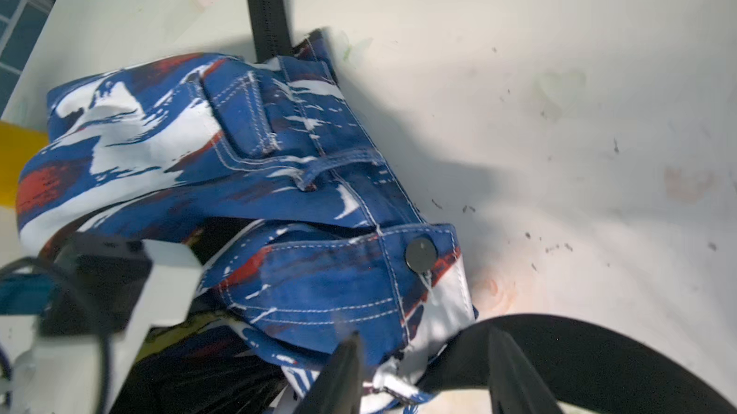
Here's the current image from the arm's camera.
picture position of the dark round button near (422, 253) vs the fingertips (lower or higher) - Higher.
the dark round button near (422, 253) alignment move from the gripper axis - Right by 0.3 cm; down by 2.0 cm.
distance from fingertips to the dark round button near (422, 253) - 6.5 cm.
